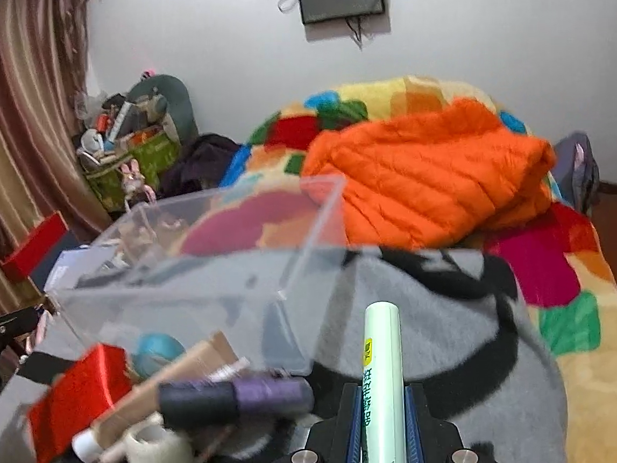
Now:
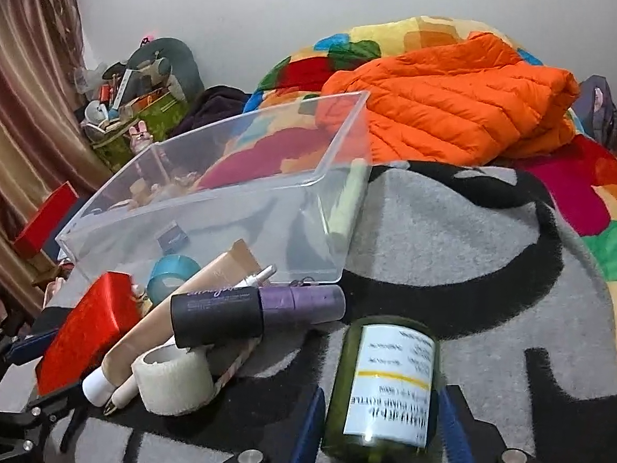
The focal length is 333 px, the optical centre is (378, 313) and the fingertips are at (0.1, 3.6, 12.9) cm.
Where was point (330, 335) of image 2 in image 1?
[297, 422]
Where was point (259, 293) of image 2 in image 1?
[235, 387]
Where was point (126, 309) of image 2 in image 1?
[118, 383]
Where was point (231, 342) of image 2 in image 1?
[211, 426]
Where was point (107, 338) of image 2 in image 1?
[98, 406]
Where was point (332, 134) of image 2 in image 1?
[311, 214]
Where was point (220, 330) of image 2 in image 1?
[201, 418]
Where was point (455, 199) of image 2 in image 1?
[419, 292]
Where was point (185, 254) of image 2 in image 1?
[170, 333]
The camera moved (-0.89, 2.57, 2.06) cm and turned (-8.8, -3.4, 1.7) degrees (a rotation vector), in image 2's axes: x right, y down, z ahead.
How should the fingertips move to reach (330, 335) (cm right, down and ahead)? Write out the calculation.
Same point in image 1: (297, 422)
Lens distortion: too large to triangulate
Estimated depth ≈ 17.5 cm
Right of the camera = (x − centre x) × depth / focal length = (330 − 378) × 17.5 / 333 = -2.5 cm
Down from the camera = (y − centre y) × depth / focal length = (335 − 313) × 17.5 / 333 = 1.2 cm
Offset = (right, down, depth) − fingertips = (-2.5, 1.2, 17.5) − (0.1, 3.6, 12.9) = (-2.6, -2.4, 4.6) cm
Would closing now pinch that exact spot? no
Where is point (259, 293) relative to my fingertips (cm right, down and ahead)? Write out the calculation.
Same point in image 1: (235, 387)
Lens distortion: too large to triangulate
Estimated depth ≈ 15.2 cm
Right of the camera ≈ -5.7 cm
Down from the camera ≈ -1.0 cm
Offset = (right, down, depth) − fingertips = (-5.7, -1.0, 15.2) − (0.1, 3.6, 12.9) = (-5.8, -4.6, 2.3) cm
Would closing now pinch that exact spot? no
